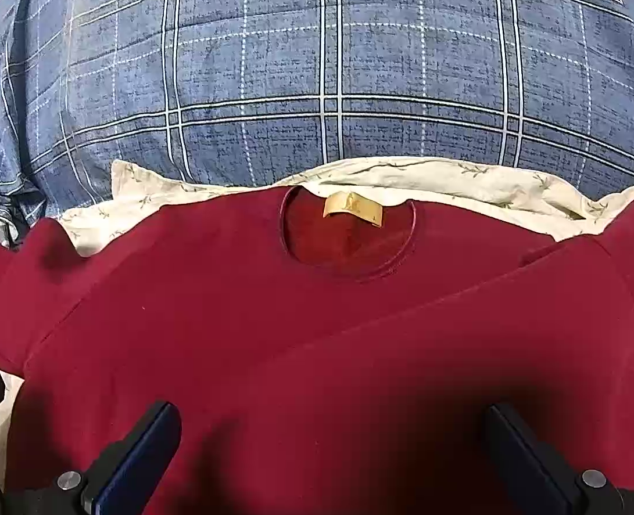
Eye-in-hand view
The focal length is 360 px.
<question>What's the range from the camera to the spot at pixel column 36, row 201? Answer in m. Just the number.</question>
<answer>0.367</answer>
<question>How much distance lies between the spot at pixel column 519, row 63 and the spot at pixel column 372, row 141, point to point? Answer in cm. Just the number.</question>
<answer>15.3</answer>
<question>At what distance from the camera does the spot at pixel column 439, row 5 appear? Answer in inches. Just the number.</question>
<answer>9.3</answer>
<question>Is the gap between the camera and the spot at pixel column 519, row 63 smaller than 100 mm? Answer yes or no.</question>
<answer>No</answer>
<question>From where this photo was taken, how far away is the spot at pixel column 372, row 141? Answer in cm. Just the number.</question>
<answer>28.9</answer>
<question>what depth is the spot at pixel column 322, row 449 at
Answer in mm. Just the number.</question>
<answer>112</answer>
